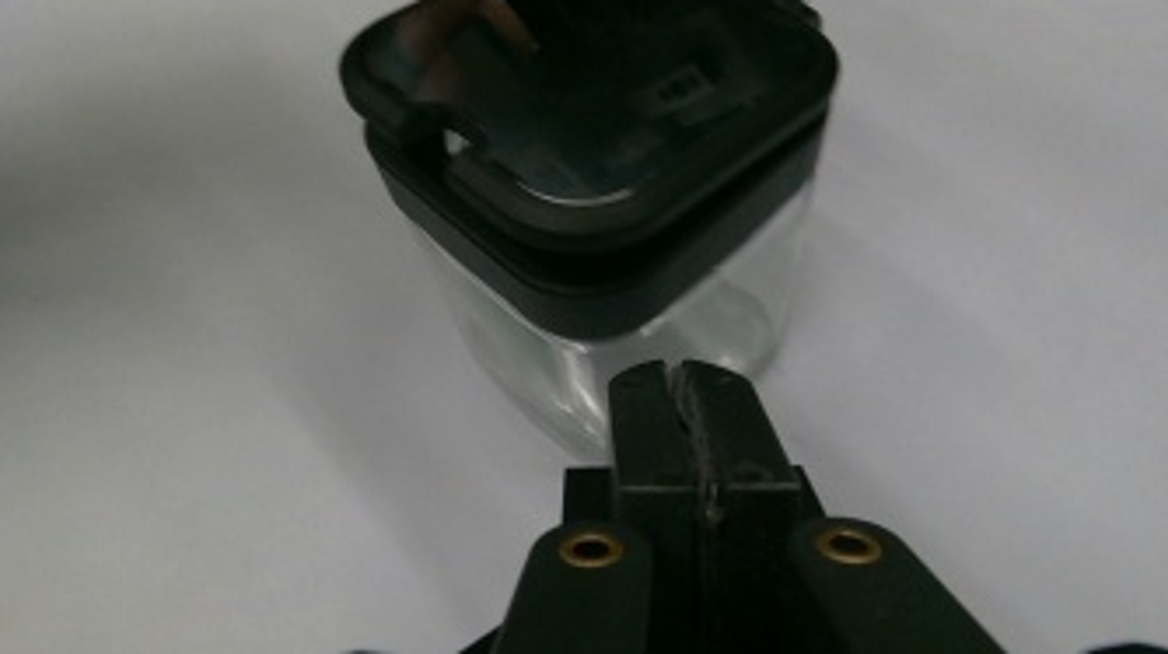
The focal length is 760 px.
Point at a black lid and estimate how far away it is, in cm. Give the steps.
Location: (571, 92)
Opposite edges: (354, 106), (823, 106)
Apparent span = 823 - 354 = 469 px
Physical span ≈ 8.3 cm
Depth = focal length × physical span / apparent span = 760 × 8.3 / 469 = 13.4 cm
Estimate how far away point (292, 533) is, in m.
0.194
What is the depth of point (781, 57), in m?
0.138
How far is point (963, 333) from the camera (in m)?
0.206
